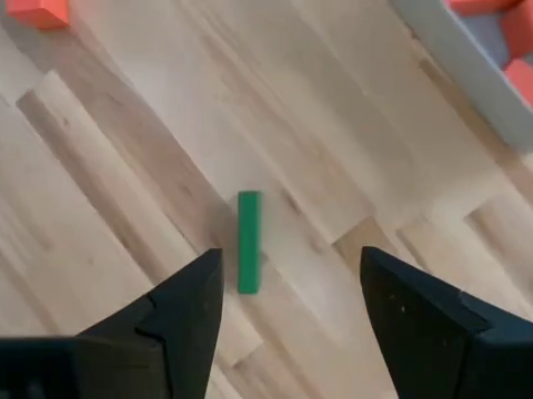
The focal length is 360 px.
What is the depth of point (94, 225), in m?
0.297
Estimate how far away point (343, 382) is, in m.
0.292
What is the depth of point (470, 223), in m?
0.278
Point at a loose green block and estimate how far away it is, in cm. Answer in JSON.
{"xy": [250, 257], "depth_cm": 26.9}
